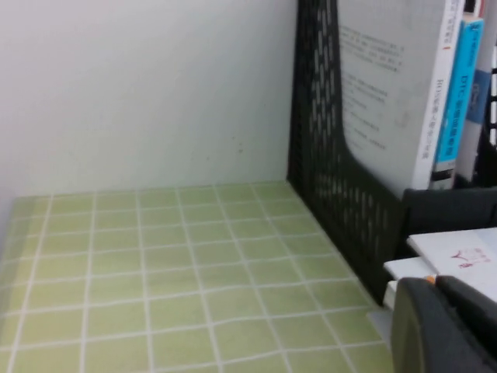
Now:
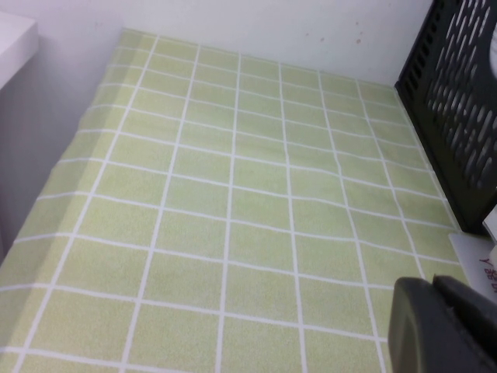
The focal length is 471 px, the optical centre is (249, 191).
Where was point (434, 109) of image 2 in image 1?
[321, 195]
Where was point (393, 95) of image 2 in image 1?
[286, 188]
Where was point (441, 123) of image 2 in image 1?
[330, 206]
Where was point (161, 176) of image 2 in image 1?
[75, 345]
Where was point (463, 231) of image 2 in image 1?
[379, 305]
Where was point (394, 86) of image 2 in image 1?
[286, 179]
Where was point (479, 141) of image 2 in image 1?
[363, 218]
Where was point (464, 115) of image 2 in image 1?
[345, 197]
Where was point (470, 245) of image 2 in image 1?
[387, 318]
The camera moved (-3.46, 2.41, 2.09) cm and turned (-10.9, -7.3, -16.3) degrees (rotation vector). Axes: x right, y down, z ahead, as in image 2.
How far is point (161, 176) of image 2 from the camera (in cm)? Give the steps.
In image 1: (75, 345)
Lens distortion: small
With the camera's turn undone = (75, 345) rotated by (10.9, 7.3, 16.3) degrees = (123, 205)
Shift in x = 123 - 161 = -38 px
Pixels from centre = 123 - 249 = -126 px
Depth = (focal length · move right - pixels from centre · move ahead) / shift = (471 · (-3.46) - (-126) · 2.09) / (-38) = (-1629.66 - (-263.34)) / (-38) = -1366.32 / (-38) = 36.0 cm
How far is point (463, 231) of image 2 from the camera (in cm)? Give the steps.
In image 1: (379, 305)
Lens distortion: small
With the camera's turn undone = (379, 305) rotated by (10.9, 7.3, 16.3) degrees = (414, 257)
Shift in x = 414 - 463 = -49 px
Pixels from centre = 414 - 249 = 165 px
Depth = (focal length · move right - pixels from centre · move ahead) / shift = (471 · (-3.46) - 165 · 2.09) / (-49) = (-1629.66 - 344.85) / (-49) = -1974.51 / (-49) = 40.3 cm
